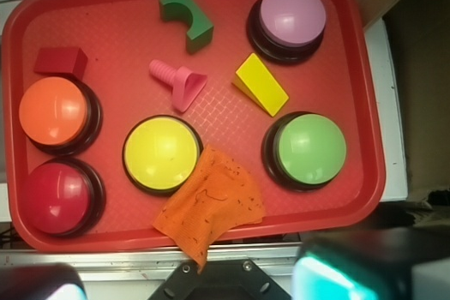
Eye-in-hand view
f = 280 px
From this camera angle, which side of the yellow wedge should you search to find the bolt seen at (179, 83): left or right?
Left
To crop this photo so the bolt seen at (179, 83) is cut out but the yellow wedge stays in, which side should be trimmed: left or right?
Left
